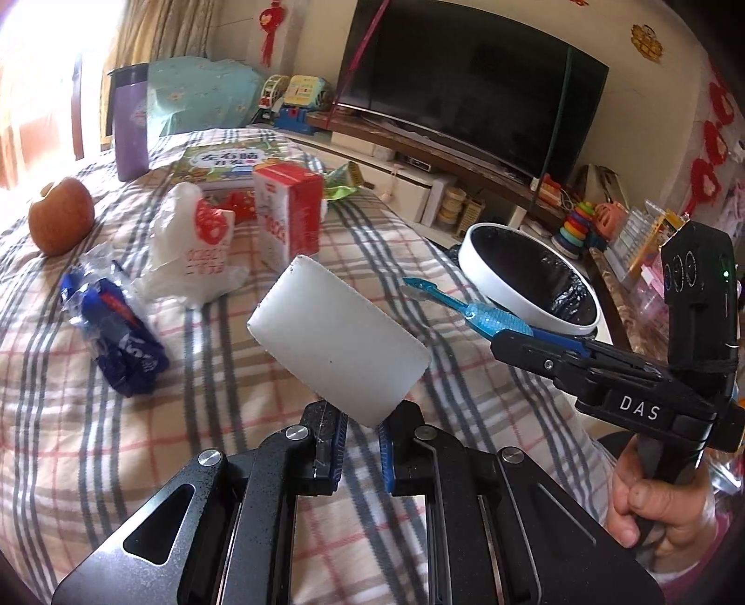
**Compared with the white foam block @ (342,347), is the TV further right or left in the photo?
[A] right [B] left**
[A] right

**does moving the TV to the white foam block @ (342,347) mean bringing it closer to the camera or farther from the camera?
[A] closer [B] farther**
[A] closer

**The TV doesn't move, so does the plaid bed cover @ (366,549) have to travel farther from the camera or closer to the camera to get to it?
[A] closer [B] farther**
[B] farther

**Measured from the plaid bed cover @ (366,549), is the white foam block @ (342,347) up or down in the camera frame?
[A] up [B] down**
[A] up

**Does the white foam block @ (342,347) have a width smaller than 0.018 m?
[A] Yes [B] No**
[B] No

